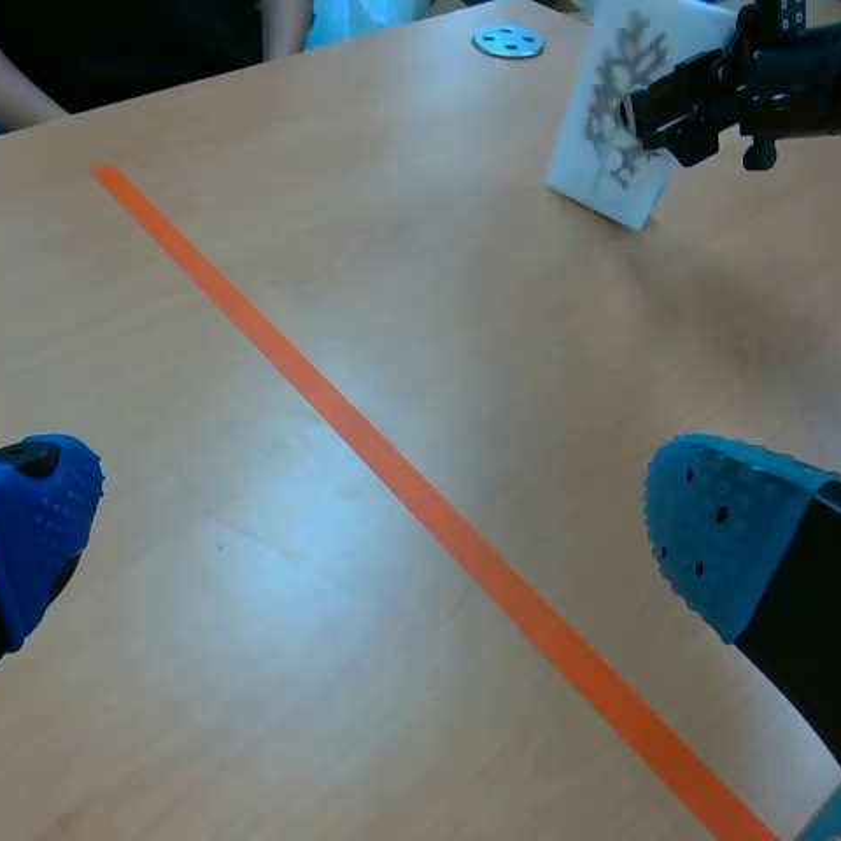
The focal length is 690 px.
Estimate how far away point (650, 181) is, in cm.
49.9
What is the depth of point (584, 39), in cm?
74.5
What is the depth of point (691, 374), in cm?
43.0
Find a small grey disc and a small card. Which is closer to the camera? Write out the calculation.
Small grey disc: pixel (507, 42), depth ~ 72.6 cm
Small card: pixel (603, 167), depth ~ 51.9 cm
Compare the depths: 51.9 < 72.6
Answer: small card
